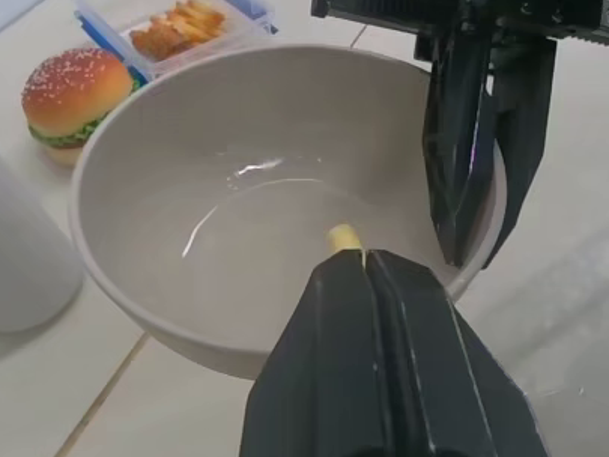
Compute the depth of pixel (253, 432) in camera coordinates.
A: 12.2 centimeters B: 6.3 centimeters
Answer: B
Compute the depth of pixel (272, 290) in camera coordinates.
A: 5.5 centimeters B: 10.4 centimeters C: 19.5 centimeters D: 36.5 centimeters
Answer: C
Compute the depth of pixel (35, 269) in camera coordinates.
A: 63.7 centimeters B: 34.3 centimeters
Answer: B
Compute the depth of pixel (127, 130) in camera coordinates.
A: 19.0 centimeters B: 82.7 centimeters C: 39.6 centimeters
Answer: A
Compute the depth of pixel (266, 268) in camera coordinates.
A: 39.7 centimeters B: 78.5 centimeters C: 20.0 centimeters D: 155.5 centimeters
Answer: C
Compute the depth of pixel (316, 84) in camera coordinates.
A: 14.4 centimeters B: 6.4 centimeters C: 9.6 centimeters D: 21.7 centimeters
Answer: D
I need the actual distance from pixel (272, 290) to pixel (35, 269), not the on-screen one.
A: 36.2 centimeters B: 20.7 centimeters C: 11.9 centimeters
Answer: B
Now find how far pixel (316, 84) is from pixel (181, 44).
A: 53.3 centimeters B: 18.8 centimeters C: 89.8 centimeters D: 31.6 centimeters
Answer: D
